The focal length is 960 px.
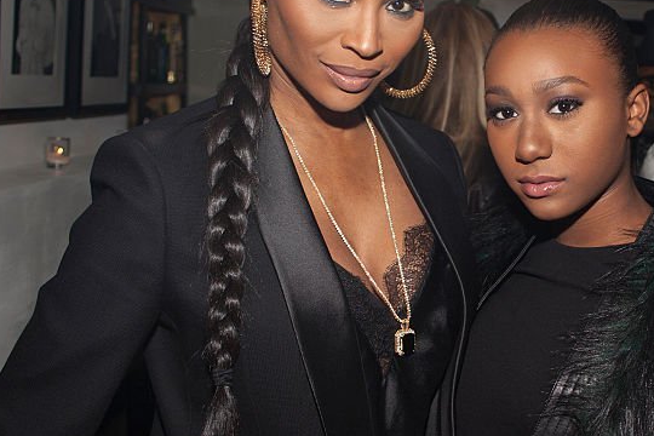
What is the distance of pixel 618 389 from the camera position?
47.9 inches

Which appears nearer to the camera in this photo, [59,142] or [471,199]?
[471,199]

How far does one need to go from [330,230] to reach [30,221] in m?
1.38

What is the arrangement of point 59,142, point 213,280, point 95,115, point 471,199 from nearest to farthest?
point 213,280, point 471,199, point 59,142, point 95,115

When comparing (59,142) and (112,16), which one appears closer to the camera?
(59,142)

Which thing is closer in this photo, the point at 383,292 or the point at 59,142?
the point at 383,292

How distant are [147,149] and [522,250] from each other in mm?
667

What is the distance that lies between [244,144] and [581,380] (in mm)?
549

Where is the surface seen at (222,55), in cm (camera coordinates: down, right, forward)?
(-27, -17, 162)

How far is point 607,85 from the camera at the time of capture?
1414 mm

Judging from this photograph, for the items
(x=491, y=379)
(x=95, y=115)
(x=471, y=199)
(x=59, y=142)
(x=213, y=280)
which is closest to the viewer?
(x=213, y=280)

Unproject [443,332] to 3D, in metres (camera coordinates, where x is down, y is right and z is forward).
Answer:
(0.17, 0.17, 1.38)

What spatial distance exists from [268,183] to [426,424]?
16.8 inches

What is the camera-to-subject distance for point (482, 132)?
93.0 inches

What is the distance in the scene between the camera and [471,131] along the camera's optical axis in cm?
235

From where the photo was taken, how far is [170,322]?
1.21m

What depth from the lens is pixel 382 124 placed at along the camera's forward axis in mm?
1525

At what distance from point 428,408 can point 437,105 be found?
3.71 feet

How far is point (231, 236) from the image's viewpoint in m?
1.19

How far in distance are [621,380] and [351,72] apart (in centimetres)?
54

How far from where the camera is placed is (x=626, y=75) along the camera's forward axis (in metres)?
1.47

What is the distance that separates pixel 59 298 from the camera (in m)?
1.12

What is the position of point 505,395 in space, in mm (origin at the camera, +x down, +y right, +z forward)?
(259, 261, 1375)
